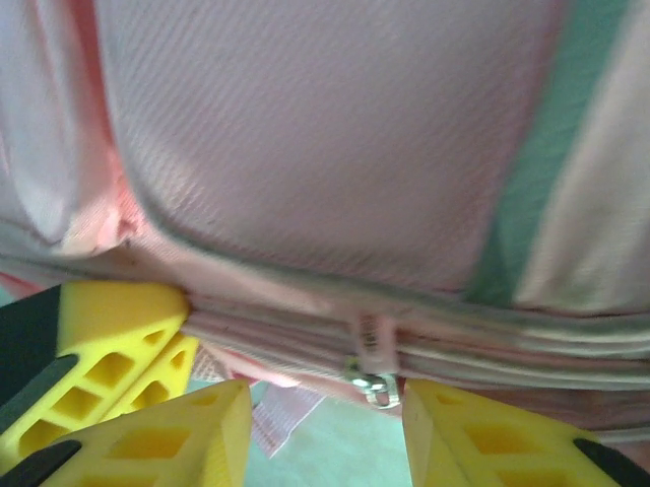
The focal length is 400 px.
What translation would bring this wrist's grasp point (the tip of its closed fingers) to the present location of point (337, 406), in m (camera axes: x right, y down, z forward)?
(0.005, 0.041, 0.099)

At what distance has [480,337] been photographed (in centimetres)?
8.6

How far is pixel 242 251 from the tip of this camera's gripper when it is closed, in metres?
0.041

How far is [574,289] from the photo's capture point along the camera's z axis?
7.5 cm

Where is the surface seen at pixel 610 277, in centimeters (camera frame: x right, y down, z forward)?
(5.2, 0.5, 7.2)

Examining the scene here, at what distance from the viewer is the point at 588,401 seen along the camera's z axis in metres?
0.089

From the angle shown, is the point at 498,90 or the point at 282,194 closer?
the point at 498,90

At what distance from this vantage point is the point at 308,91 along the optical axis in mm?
78

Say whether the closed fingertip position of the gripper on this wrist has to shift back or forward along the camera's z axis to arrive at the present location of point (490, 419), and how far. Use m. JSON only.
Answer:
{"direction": "back", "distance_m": 0.022}

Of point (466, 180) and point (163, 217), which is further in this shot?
point (163, 217)

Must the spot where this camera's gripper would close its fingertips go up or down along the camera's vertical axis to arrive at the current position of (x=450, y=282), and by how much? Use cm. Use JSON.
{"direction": "up", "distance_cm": 2.8}

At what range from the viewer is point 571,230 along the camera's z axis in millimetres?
71

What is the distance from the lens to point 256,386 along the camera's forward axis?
22.1cm

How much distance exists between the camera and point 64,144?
0.108 m

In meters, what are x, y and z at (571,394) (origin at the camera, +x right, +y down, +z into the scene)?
(0.056, 0.033, 0.090)

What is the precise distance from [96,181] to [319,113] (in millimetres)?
73

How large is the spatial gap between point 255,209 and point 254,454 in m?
0.194

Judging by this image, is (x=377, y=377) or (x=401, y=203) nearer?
(x=401, y=203)

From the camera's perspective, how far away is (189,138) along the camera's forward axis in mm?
90

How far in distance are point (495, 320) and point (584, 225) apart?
0.025m

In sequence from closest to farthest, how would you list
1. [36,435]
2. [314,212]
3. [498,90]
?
[498,90] → [314,212] → [36,435]

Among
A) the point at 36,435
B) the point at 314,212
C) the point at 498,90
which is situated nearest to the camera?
the point at 498,90

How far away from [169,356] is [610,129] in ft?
0.431

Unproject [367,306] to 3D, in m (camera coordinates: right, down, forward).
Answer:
(0.010, 0.014, 0.095)

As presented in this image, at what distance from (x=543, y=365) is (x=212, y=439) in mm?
68

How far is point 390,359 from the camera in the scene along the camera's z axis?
98mm

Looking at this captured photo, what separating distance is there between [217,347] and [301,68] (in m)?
0.094
